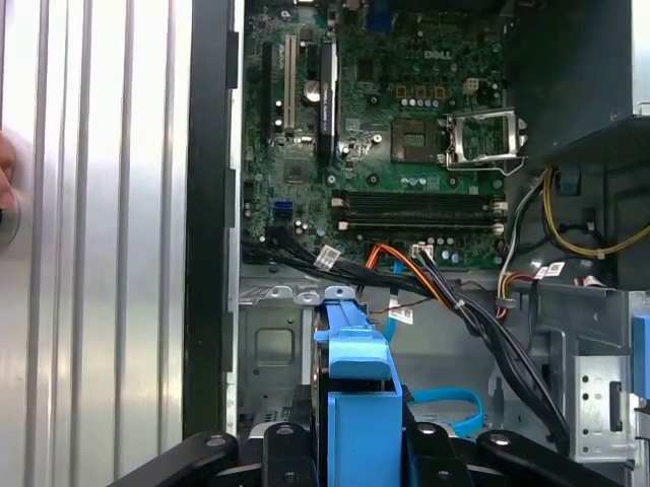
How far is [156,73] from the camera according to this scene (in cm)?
38.7

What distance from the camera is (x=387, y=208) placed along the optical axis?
36.3 cm

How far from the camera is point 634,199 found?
359mm

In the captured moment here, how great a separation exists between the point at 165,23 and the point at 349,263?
0.990 ft

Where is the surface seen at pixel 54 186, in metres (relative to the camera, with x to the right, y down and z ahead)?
(-0.254, -0.059, 0.377)

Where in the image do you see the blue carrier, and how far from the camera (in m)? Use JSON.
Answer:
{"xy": [356, 397], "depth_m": 0.115}

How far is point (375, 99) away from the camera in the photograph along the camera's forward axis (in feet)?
1.232

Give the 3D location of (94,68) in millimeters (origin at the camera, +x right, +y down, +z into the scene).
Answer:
(-219, -173, 384)

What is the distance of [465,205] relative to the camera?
369mm

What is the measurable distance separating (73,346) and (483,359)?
0.390m

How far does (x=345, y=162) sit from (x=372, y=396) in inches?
11.20

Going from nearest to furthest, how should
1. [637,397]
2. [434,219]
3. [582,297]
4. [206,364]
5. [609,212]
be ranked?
[206,364]
[637,397]
[582,297]
[434,219]
[609,212]

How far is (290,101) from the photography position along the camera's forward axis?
0.358 metres

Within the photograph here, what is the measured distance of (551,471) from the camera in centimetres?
9.7

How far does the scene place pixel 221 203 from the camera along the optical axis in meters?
0.209

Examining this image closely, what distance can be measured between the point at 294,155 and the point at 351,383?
28.1cm

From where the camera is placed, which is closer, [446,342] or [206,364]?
[206,364]

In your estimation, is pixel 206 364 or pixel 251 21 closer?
pixel 206 364
